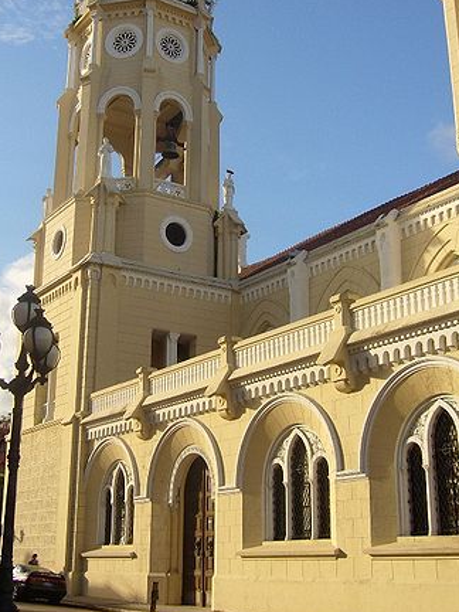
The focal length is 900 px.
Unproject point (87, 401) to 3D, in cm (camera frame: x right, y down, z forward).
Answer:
(-461, 309, 2931)

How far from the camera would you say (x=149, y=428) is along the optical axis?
25.8 meters

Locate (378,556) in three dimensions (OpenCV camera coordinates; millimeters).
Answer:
(2819, 4715, 17427)

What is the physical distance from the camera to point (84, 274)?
30.2 metres

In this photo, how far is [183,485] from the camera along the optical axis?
82.6 ft

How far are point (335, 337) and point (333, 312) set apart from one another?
2.32ft

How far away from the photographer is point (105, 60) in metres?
34.6

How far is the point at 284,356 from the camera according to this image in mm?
20548

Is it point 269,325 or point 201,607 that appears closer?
point 201,607

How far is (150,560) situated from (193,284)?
1073 centimetres

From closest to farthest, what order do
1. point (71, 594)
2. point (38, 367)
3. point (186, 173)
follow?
point (38, 367), point (71, 594), point (186, 173)

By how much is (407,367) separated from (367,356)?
3.50 ft

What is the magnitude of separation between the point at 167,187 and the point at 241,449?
47.6 ft

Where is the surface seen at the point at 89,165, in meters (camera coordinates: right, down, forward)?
(-5.17, -5.22, 33.18)

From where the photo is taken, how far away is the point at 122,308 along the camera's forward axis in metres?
30.5

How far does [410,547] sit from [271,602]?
14.9 feet

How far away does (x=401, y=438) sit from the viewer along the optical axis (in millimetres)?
17878

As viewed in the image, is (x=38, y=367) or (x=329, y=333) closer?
(x=38, y=367)

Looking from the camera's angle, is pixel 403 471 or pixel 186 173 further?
pixel 186 173

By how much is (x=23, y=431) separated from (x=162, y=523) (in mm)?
10190

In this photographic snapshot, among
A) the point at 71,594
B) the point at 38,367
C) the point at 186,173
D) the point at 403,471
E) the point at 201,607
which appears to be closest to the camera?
the point at 38,367

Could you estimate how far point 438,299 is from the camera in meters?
17.1

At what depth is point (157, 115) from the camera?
34.4m
